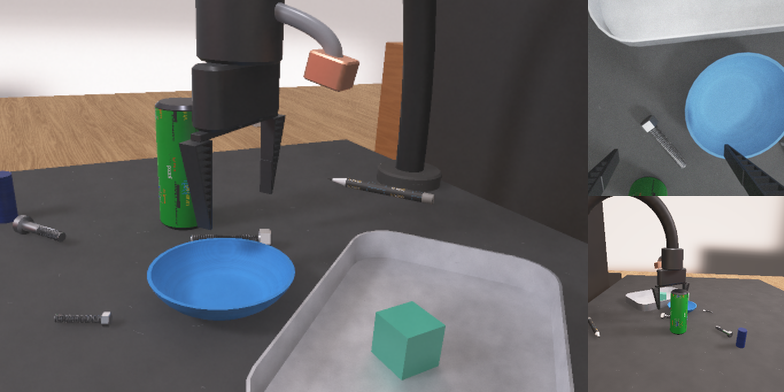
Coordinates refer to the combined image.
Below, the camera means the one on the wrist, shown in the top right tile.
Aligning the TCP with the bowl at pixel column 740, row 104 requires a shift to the right.
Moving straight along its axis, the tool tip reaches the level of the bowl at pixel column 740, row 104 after 4.5 centimetres.
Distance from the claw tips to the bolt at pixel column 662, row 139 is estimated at 3.6 centimetres.
